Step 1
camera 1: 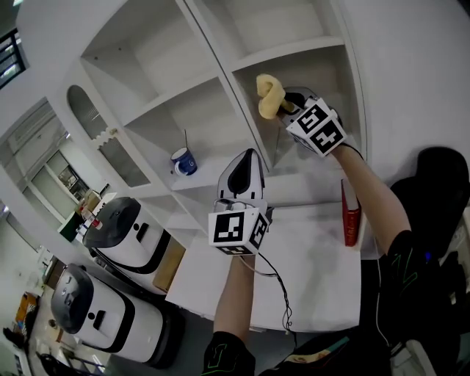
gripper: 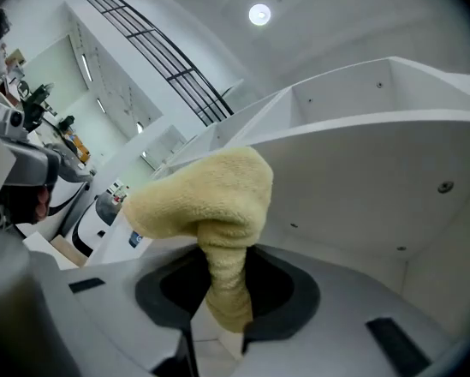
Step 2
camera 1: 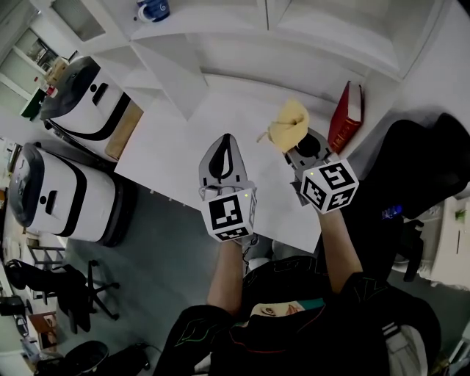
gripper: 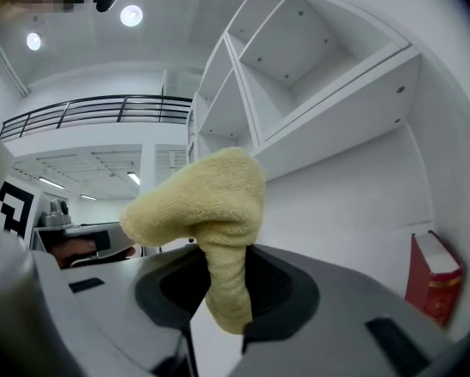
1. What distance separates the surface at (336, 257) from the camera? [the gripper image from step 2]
32.6 cm
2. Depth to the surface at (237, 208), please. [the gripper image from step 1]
6.6 cm
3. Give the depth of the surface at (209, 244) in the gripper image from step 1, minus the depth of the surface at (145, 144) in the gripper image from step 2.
-171.4 cm
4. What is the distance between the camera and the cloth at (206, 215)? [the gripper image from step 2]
6.6 cm
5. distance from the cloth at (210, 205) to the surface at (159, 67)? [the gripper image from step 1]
313.3 cm
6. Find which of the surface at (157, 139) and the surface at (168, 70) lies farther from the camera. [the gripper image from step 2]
the surface at (168, 70)
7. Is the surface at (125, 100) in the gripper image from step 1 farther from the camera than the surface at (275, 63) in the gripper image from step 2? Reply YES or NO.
YES
